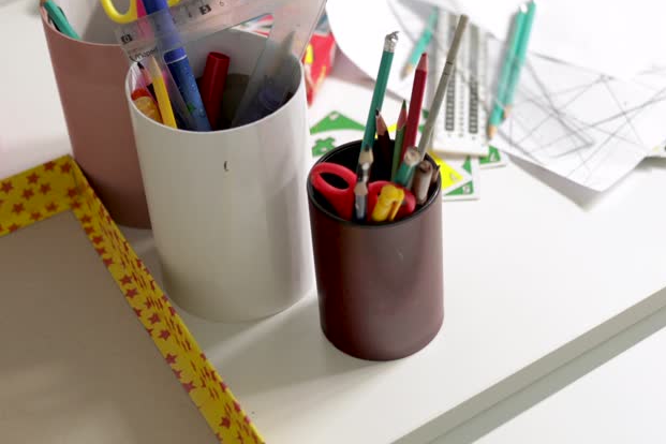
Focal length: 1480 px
Can you tell whether the white cylindrical pen holder is broader than 20cm? -> No
Does the dark brown pencil cup measure less than 16cm from side to side? -> Yes
For a 2cm opening, is the green pencil located at <506, 73> narrow enough? -> Yes
From where this photo was taken, how far away is the white cylindrical pen holder in centimetres? Round it. Just the number. -> 79
how big is the white cylindrical pen holder lengthwise
Report lengths in centimetres. Round it. Just the number. -> 16
